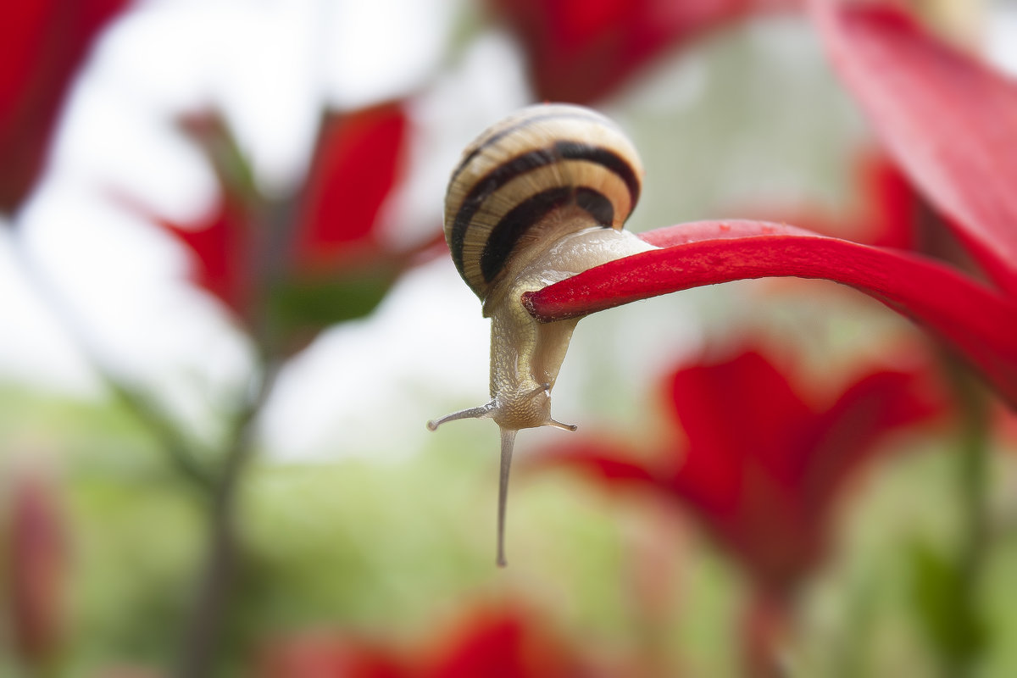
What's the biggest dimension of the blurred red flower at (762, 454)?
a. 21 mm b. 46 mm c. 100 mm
c
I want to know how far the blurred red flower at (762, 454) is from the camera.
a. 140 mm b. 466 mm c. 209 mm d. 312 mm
d
